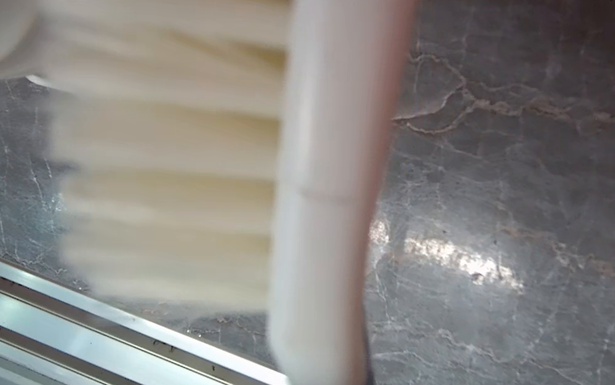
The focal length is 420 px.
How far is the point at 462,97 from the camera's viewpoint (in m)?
0.154

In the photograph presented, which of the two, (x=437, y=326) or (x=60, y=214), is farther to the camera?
(x=60, y=214)

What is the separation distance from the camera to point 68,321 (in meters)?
0.237

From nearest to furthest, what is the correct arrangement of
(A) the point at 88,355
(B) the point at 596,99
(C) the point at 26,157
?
(B) the point at 596,99, (C) the point at 26,157, (A) the point at 88,355

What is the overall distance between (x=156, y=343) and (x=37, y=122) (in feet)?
0.378

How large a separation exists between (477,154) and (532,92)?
2.9 cm

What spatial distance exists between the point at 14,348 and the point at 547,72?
29.9 cm

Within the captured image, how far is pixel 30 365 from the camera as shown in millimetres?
250

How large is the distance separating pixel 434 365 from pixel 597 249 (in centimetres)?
8.3

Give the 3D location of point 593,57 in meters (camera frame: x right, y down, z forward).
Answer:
(0.102, -0.045, 0.139)

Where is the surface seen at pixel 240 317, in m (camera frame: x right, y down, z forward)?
(-0.031, 0.056, 0.207)

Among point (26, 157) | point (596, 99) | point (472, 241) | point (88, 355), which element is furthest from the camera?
point (88, 355)

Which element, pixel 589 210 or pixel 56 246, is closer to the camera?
pixel 589 210

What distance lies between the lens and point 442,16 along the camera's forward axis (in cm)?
14.9

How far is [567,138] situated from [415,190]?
60mm

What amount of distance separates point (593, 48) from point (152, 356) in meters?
0.240

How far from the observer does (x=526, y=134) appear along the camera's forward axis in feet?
0.496

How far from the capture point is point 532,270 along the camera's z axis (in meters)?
0.164

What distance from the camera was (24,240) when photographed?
22.9 centimetres

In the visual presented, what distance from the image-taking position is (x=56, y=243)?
8.83 inches

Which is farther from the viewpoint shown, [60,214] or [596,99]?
[60,214]

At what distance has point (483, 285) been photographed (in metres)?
0.171

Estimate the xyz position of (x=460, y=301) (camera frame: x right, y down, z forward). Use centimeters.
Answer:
(6.7, 4.4, 17.6)
